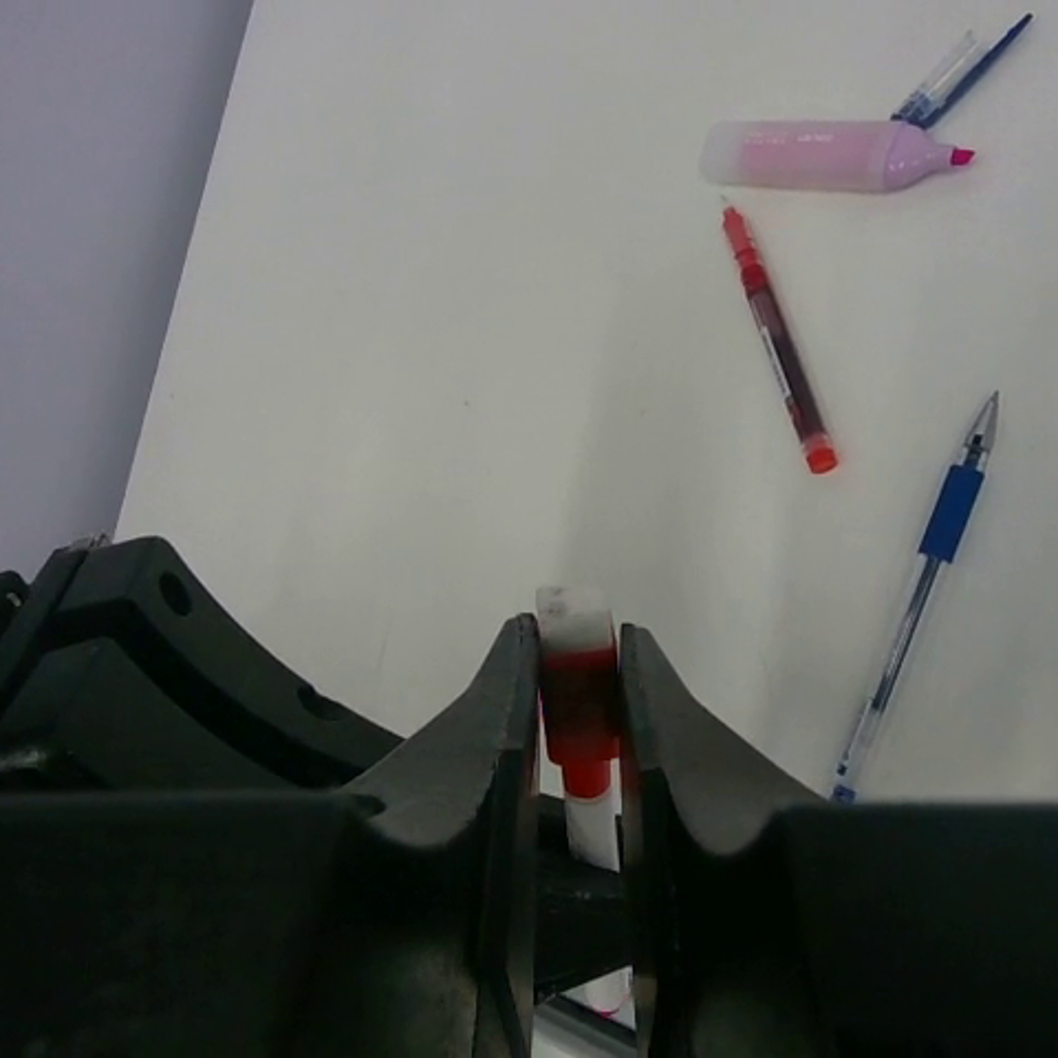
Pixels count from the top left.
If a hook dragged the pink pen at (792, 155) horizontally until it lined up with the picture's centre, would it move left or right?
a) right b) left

b

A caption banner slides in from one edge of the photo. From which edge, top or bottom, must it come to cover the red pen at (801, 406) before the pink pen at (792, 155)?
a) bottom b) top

a

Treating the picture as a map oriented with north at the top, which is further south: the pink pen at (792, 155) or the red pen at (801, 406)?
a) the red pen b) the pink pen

a

